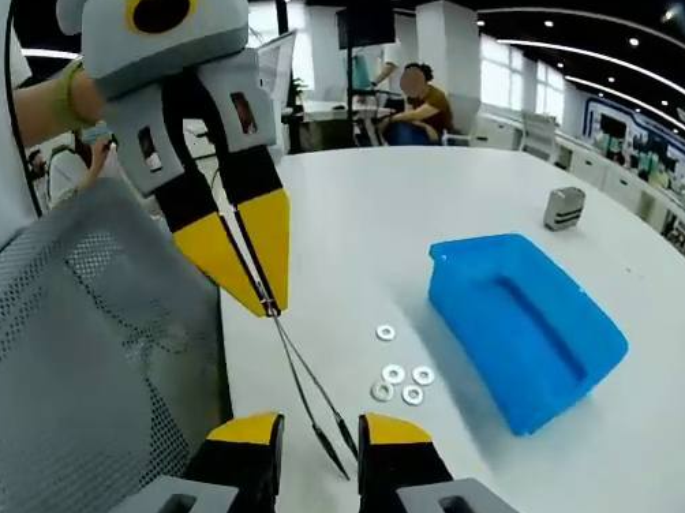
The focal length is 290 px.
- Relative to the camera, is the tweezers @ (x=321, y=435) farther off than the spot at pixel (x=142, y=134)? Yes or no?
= yes
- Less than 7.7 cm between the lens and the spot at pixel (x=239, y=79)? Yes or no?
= no
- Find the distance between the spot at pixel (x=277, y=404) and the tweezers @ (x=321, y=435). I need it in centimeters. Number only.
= 3.7
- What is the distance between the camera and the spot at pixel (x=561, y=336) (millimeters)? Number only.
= 199
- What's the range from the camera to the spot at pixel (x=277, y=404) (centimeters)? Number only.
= 16.7
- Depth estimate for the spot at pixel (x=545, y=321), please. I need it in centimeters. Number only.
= 21.9
